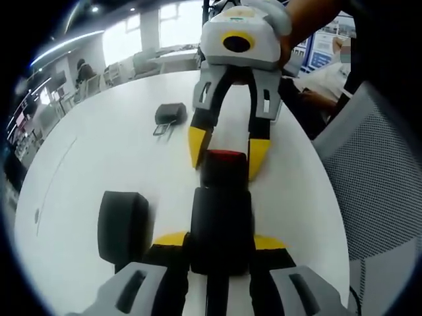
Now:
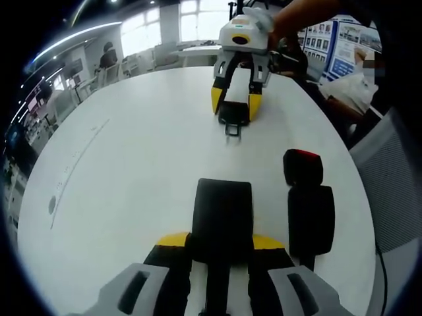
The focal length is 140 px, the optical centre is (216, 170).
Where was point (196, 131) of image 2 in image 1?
[128, 144]
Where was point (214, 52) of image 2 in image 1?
[191, 56]
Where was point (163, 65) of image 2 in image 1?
[142, 73]
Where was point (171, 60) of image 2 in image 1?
[150, 67]
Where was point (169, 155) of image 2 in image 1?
[104, 168]
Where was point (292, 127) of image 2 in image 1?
[232, 124]
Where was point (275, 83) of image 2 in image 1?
hidden
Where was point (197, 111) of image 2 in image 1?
[137, 122]
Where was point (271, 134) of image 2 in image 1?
hidden
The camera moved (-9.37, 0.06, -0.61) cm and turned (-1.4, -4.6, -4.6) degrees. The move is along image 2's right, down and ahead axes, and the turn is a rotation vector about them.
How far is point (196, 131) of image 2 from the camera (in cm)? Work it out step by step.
Match in image 1: (128, 144)
Lens distortion: too large to triangulate
Depth by eye: about 21.2 cm
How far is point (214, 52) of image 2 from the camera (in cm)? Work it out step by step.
Match in image 1: (191, 56)
Lens distortion: too large to triangulate
Depth by eye: about 153.6 cm
